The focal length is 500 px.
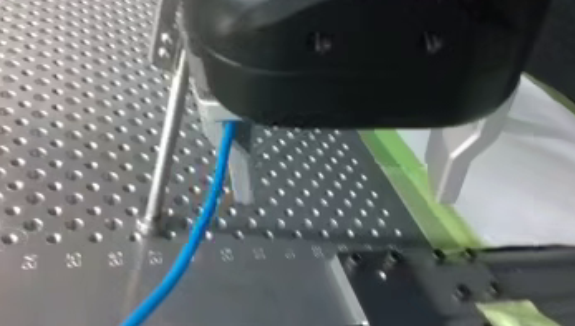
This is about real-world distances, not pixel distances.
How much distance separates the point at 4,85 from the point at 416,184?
317 millimetres

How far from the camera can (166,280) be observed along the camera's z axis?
0.799 ft

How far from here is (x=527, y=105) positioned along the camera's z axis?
68.5 centimetres

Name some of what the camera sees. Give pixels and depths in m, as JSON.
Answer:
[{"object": "post", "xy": [168, 143], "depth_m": 0.258}]

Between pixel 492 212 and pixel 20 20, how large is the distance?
0.43 metres

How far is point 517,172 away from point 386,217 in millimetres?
210

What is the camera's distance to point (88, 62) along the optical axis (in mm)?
408

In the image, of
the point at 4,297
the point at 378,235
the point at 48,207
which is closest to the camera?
the point at 4,297

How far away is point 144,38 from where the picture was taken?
0.47 m

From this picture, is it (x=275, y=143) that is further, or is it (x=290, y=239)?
(x=275, y=143)

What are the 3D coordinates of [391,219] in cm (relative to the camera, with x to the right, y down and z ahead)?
(7.7, 4.2, 36.9)

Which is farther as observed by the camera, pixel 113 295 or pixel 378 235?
pixel 378 235

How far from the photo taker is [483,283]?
0.34 meters

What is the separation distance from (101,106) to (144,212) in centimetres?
10.9

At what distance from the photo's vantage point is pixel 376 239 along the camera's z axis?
346mm

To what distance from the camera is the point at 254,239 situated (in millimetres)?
310

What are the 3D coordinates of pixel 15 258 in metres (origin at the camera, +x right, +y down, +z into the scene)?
(-0.132, 0.047, 0.251)

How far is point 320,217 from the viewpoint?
0.35 meters
